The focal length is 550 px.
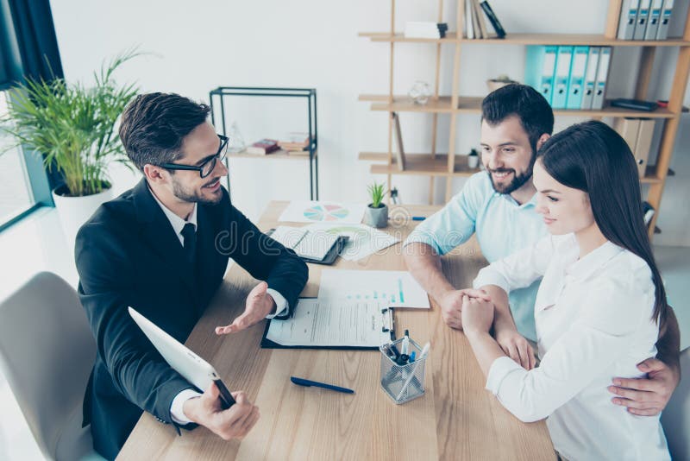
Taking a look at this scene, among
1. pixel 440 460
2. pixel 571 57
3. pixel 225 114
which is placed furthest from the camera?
pixel 225 114

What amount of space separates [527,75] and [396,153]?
0.95 m

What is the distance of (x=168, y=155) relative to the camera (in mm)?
1454

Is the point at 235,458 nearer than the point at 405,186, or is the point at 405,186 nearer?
the point at 235,458

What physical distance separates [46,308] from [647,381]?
1.48m

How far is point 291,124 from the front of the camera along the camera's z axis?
148 inches

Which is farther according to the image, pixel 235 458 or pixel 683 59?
pixel 683 59

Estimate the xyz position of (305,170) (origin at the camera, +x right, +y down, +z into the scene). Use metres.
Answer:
(-0.28, -0.43, 3.88)

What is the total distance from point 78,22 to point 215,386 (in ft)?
11.5

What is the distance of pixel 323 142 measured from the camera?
3771mm

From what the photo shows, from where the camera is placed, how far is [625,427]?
1.21m

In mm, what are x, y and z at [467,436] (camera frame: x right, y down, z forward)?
(242, 405, 1074)

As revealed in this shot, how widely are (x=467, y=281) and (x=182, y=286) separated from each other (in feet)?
2.73

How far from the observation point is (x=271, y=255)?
167 cm

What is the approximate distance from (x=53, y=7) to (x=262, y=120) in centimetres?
155

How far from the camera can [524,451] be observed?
1.04 m

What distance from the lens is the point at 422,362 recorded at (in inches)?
45.3

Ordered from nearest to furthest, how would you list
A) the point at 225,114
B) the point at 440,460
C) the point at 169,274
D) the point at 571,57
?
the point at 440,460
the point at 169,274
the point at 571,57
the point at 225,114

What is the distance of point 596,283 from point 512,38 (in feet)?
7.80

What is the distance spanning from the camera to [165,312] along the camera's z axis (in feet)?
4.76

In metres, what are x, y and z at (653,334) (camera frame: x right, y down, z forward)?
(0.66, 0.22, 1.18)

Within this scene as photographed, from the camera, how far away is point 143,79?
373 centimetres

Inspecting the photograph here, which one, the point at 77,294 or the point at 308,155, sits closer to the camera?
the point at 77,294
